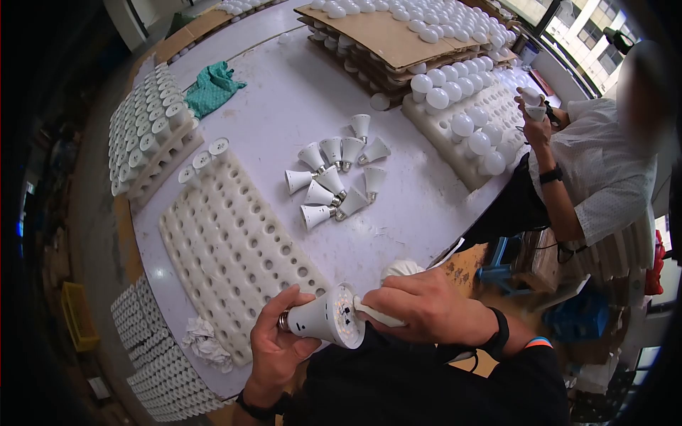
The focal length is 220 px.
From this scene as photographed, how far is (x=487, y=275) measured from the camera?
1.147m

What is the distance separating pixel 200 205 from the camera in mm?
540

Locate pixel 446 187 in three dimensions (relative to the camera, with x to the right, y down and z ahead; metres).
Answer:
(0.282, -0.078, 0.621)

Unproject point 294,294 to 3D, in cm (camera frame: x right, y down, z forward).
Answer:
(-5.7, 7.8, 19.3)

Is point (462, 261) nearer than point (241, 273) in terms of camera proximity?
No

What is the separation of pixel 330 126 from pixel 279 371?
2.124 ft

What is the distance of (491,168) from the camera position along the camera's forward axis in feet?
1.616

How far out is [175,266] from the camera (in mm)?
492

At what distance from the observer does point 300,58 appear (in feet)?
2.445

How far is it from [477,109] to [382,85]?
30.4cm

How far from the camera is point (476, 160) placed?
1.885 ft

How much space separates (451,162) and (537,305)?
5.057 feet

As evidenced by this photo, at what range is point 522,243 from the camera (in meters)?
1.013

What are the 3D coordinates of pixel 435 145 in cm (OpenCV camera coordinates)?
(26.0, -21.4, 63.3)

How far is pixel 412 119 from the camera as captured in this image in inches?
25.66

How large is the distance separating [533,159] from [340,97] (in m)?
0.684

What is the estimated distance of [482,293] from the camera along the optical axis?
1.274 metres

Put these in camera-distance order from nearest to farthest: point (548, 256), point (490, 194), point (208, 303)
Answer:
point (208, 303) < point (490, 194) < point (548, 256)

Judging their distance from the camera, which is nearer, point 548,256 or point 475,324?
point 475,324

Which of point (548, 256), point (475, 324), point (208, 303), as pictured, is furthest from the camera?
point (548, 256)

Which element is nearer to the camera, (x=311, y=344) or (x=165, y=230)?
(x=311, y=344)

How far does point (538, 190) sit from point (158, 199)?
4.219ft

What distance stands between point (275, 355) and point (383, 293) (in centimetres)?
13.4
